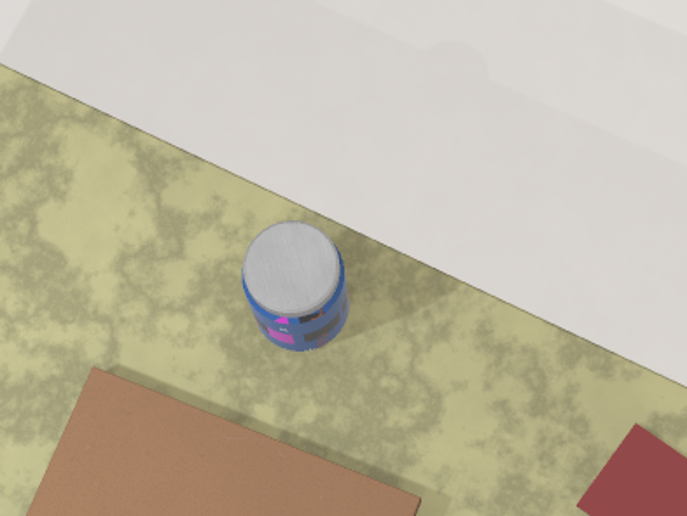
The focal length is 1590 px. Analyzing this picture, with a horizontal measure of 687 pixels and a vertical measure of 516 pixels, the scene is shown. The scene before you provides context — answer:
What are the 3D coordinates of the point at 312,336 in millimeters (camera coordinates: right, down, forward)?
(-22, 54, 1091)

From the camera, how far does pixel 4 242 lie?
116.6cm

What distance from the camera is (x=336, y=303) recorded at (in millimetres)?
1061

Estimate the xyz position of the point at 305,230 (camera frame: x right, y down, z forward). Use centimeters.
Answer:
(-2.5, -1.8, 104.9)

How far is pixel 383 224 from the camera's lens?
81.83 inches

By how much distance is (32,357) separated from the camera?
44.84 inches

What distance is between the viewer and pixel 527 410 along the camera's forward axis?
1112 millimetres

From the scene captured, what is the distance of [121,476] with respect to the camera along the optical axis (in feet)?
3.563

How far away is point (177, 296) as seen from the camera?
3.765 feet

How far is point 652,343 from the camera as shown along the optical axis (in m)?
2.017

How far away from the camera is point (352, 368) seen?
1.127 metres
